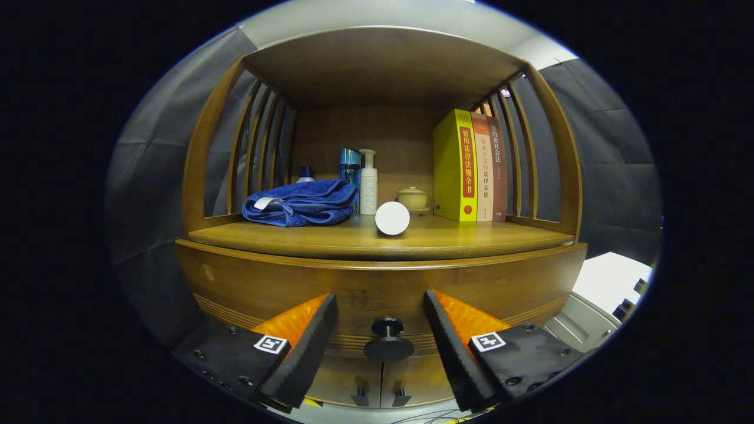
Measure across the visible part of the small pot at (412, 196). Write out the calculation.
Physical span: about 6.9 cm
Edges: (397, 197), (427, 197)
Apparent span = 427 - 397 = 30 px
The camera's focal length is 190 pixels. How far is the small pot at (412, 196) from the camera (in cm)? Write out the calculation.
Depth = focal length * physical span / apparent span = 190 * 6.9 / 30 = 43.7 cm
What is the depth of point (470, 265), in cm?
14.5
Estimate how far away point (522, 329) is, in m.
0.06
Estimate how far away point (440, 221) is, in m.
0.36
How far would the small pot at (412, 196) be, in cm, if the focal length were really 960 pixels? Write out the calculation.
Depth = focal length * physical span / apparent span = 960 * 6.9 / 30 = 220.8 cm
